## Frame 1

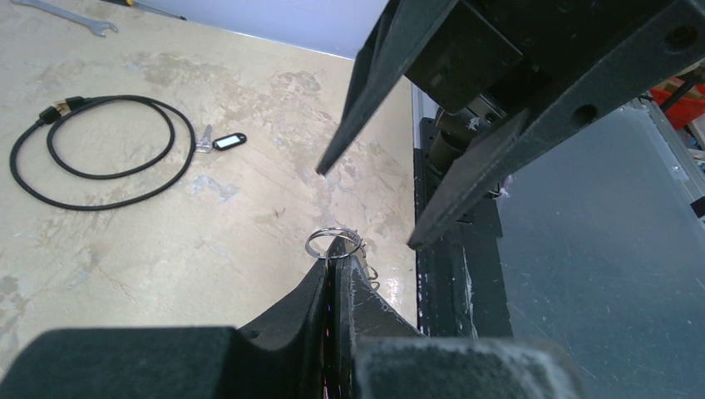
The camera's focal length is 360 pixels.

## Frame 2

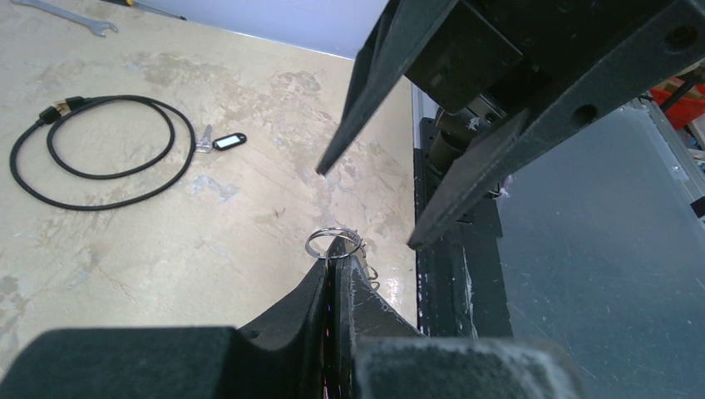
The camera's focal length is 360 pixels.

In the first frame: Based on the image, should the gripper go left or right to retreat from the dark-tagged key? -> Right
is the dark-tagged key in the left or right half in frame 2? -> Left
